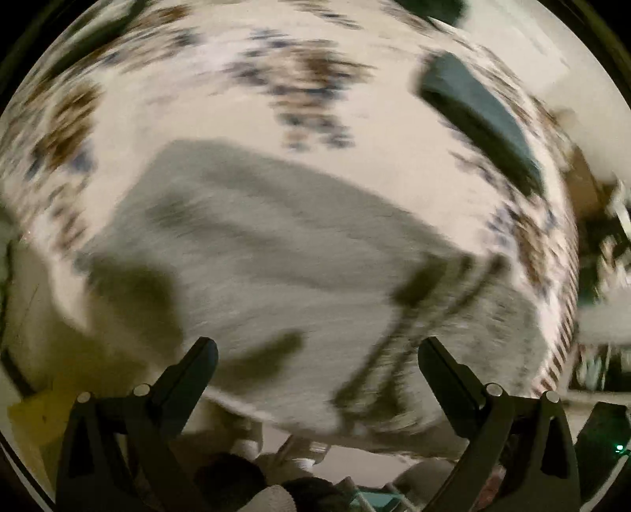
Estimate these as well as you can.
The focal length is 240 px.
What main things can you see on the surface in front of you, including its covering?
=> Patterned sheet, grey cloth, dark green folded cloth
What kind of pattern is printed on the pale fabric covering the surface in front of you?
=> Floral
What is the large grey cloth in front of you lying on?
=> The grey cloth is lying on a cream-coloured patterned fabric.
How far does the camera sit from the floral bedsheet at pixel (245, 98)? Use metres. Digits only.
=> 0.201
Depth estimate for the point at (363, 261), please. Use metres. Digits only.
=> 0.210
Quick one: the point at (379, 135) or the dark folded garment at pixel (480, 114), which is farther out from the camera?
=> dark folded garment at pixel (480, 114)
